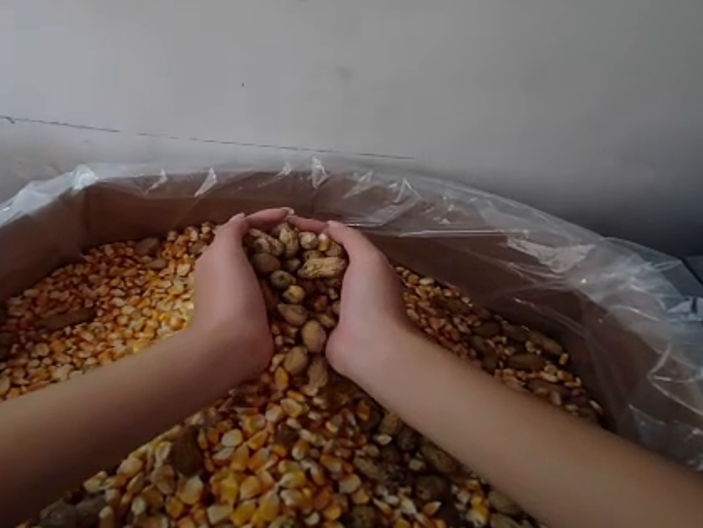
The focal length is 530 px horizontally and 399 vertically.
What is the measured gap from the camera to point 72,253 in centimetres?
41.3

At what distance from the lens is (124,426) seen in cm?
26.0

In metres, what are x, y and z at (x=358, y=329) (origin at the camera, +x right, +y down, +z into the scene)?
(0.001, 0.042, 0.313)

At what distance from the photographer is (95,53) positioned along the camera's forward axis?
1.097ft

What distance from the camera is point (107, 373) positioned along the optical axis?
257mm

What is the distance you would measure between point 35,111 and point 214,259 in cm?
27.0

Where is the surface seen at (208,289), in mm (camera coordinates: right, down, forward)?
(-80, 18, 306)

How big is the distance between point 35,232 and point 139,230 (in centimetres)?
9.5

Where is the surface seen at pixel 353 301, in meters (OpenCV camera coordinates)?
(-0.002, 0.024, 0.320)

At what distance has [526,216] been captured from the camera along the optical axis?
419mm

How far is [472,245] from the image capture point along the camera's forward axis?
0.440m

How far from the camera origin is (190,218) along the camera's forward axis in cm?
44.3

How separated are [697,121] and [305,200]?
0.325 metres

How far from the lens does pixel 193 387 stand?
28.2cm

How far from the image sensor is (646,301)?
388 mm
